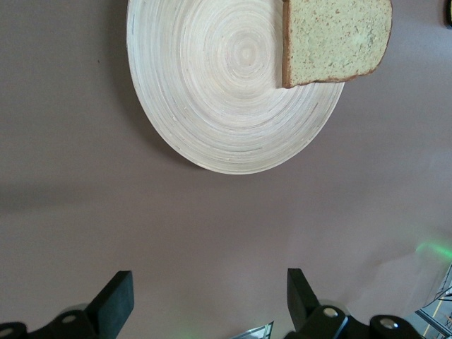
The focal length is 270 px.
<question>how far do I still have to push forward to be even with the bread
[mm] No need to be exact. Say it as you would aloud.</question>
<answer>two hundred four millimetres</answer>
<question>Left/right offset of the bread with respect to the end effector in mm? No need to be exact. Say it as you would aloud.</question>
<answer>one hundred forty-nine millimetres right</answer>
<question>In gripper-forward terms, how far away is the plate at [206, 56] from the tips in mm? No need to be exact. Say it as you would aloud.</question>
<answer>one hundred seventy-eight millimetres</answer>
<question>What's the left-right and up-down distance between where the gripper is pointing and the plate in mm? No need to be exact. Say it as you would aloud.</question>
<answer>sixteen millimetres left and one hundred eighty-five millimetres up</answer>
<question>From the wrist camera's point of view, how high or low is the bread relative to the gripper's aim in mm? No need to be exact. Say it as you would aloud.</question>
<answer>two hundred sixteen millimetres up</answer>
